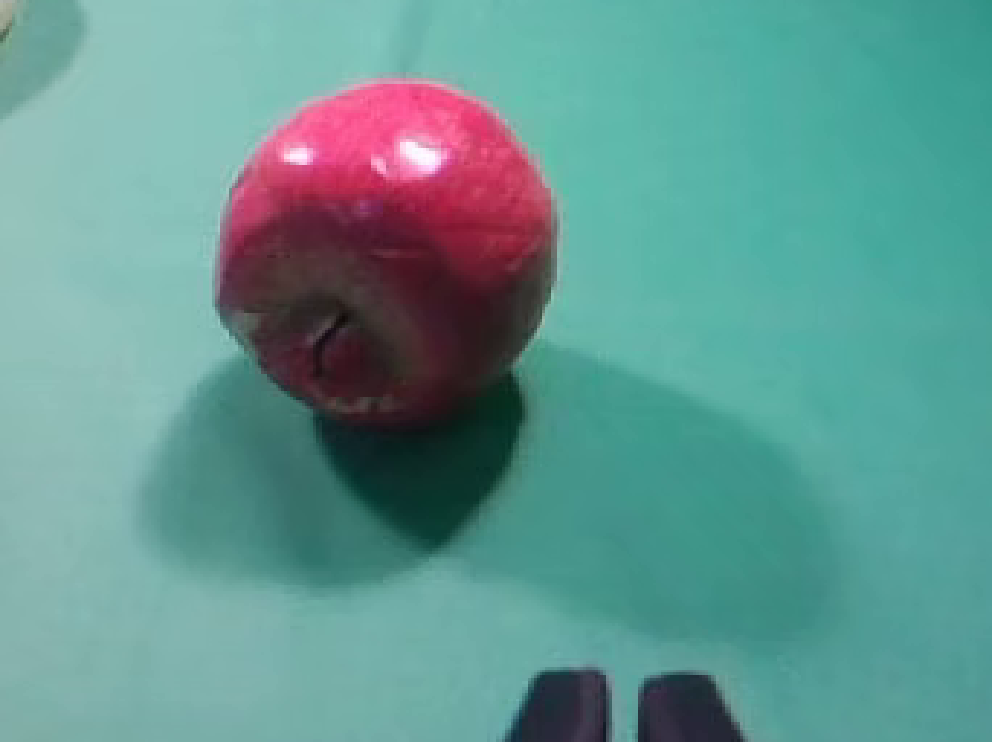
Find the true width of the apple. Measure in millimetres.
77 millimeters
